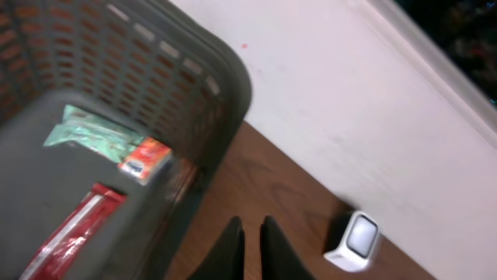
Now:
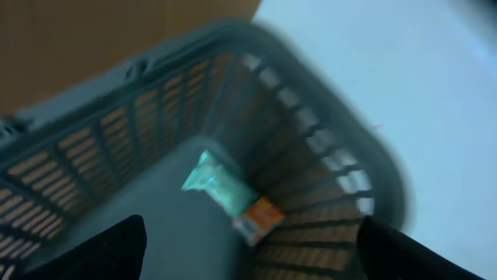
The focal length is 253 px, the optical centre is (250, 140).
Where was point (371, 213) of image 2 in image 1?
[222, 107]
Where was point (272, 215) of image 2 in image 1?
[159, 151]
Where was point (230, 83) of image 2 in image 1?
[55, 12]
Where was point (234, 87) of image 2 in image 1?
[62, 17]
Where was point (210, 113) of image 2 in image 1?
[54, 58]
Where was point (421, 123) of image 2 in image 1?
[275, 32]
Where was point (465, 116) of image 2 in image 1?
[303, 15]
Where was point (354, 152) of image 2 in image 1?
[196, 55]
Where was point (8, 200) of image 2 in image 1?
out of view
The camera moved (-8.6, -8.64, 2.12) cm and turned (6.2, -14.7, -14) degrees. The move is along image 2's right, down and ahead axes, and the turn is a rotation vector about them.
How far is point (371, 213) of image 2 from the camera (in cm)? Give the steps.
In image 1: (222, 107)
Lens distortion: small
Corrected for the turn = (222, 107) rotated by (-6.2, 14.7, 14) degrees = (292, 136)
Shift in x = 292 − 371 = -79 px
Pixels from centre = 292 − 250 = 42 px
Depth = (focal length × move right − pixels from centre × move ahead) ÷ shift = (253 × (-8.6) − 42 × 2.12) ÷ (-79) = (-2175.8 − 89.04) ÷ (-79) = -2264.84 ÷ (-79) = 28.7 cm
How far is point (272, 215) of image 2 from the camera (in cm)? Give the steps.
In image 1: (159, 151)
Lens distortion: small
Corrected for the turn = (159, 151) rotated by (-6.2, 14.7, 14) degrees = (223, 163)
Shift in y = 163 − 215 = -52 px
Pixels from centre = 163 − 140 = 23 px
Depth = (focal length × move down − pixels from centre × move ahead) ÷ shift = (253 × (-8.64) − 23 × 2.12) ÷ (-52) = (-2185.92 − 48.76) ÷ (-52) = -2234.68 ÷ (-52) = 43.0 cm
